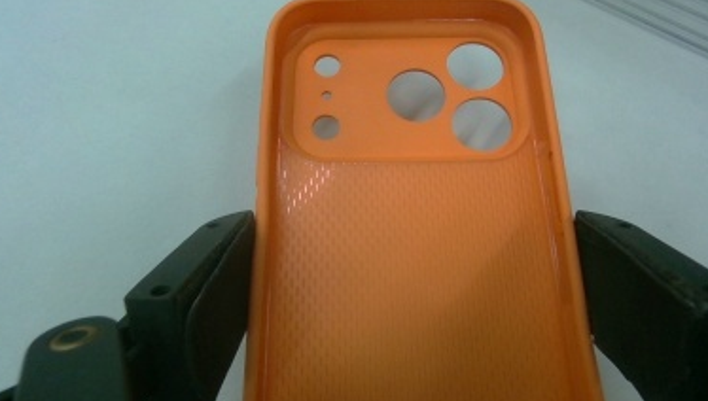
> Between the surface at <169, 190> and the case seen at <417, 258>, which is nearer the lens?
The case seen at <417, 258>, I think.
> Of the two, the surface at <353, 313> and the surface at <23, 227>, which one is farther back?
The surface at <23, 227>, I'd say.
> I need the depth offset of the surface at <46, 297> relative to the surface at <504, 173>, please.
Estimated 2.5 cm.
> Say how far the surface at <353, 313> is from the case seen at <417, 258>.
Best guess: 1.8 cm.
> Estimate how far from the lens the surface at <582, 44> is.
Roughly 15.3 cm from the viewpoint.
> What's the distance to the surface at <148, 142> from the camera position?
Roughly 14.2 cm from the viewpoint.
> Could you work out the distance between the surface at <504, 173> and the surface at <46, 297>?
Close to 13.0 cm.
